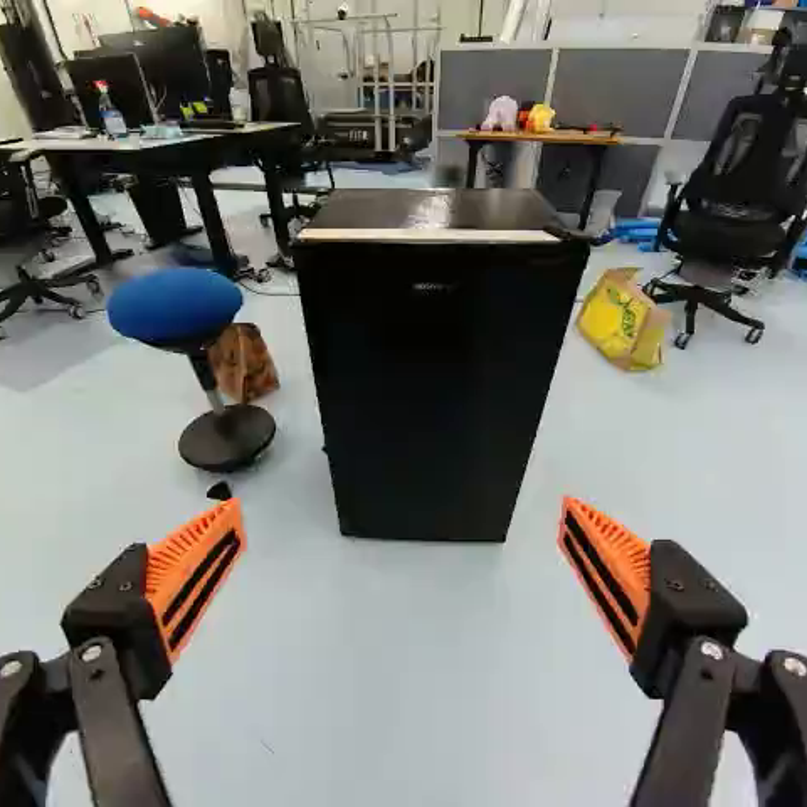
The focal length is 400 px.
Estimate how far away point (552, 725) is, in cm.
77.5
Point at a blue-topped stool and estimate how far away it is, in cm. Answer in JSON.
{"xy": [174, 310], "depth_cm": 92.1}
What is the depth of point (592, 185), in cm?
268.2
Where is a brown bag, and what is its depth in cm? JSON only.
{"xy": [244, 370], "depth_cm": 148.0}
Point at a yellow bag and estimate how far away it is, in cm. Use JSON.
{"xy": [622, 320], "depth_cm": 171.2}
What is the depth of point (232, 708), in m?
0.798
